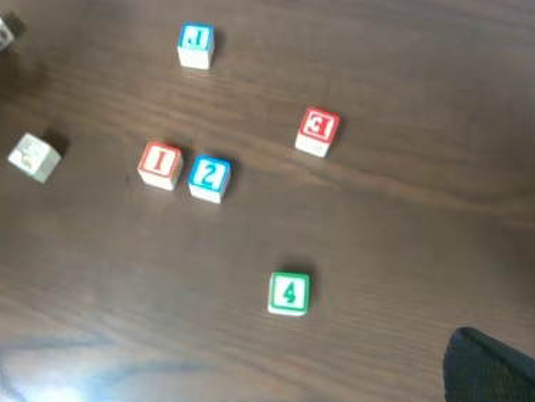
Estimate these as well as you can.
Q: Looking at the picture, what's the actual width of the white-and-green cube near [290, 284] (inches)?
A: About 1.2 inches
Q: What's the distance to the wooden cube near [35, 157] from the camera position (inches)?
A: About 16.6 inches
